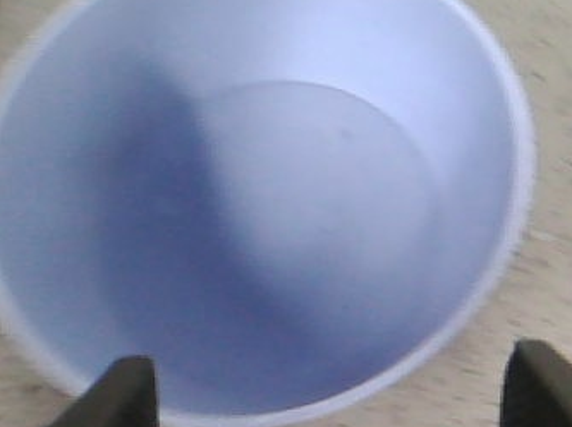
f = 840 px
[INFO] estimated 3D distance, the point at [428, 74] to the point at [86, 405]: 0.181 m
[INFO] the point at [531, 191] z distance from camera: 0.290 m
[INFO] deeper of the point at [255, 84] and the point at [428, 74]: The point at [255, 84]
[INFO] depth to the point at [86, 405]: 0.098 m
